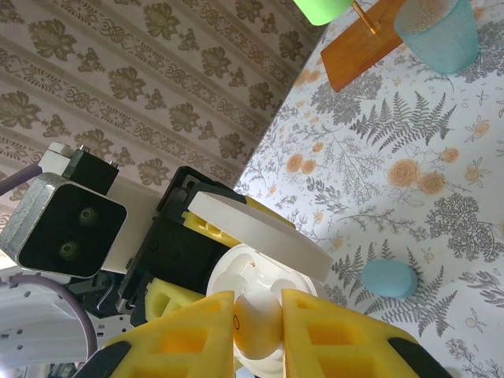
Which one is more in the foreground, the pale-blue earbud at (390, 277) or the white earbud at (257, 319)?
A) the white earbud
B) the pale-blue earbud
A)

Could you tell me the width of the pale-blue earbud at (390, 277)?
A) 4.3 cm
B) 7.9 cm
A)

What's the real length of the pale-blue earbud at (390, 277), longest dimension?
A) 6.0 cm
B) 9.1 cm
C) 4.0 cm
D) 13.8 cm
A)

Judging from the image, how far is the white earbud at (257, 319) from the pale-blue earbud at (390, 277)?
A) 30.9 cm
B) 14.1 cm
C) 6.4 cm
A)

